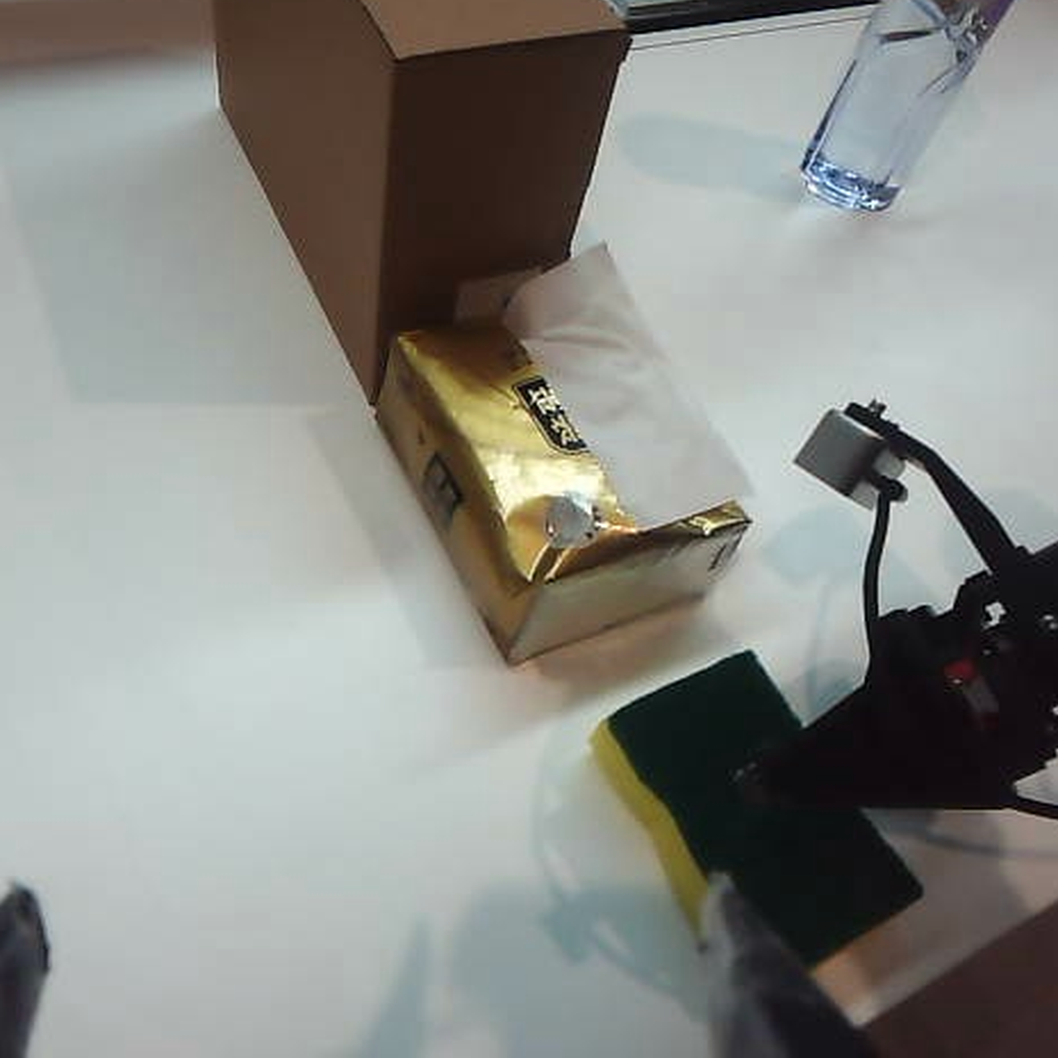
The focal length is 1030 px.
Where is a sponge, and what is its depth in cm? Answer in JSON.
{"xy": [820, 874], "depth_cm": 35.2}
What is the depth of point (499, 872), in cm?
36.2
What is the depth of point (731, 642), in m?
0.433
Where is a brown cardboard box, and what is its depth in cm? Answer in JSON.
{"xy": [415, 108], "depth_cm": 35.5}
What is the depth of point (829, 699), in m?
0.425
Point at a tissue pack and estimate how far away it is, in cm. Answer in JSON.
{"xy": [556, 563], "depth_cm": 37.2}
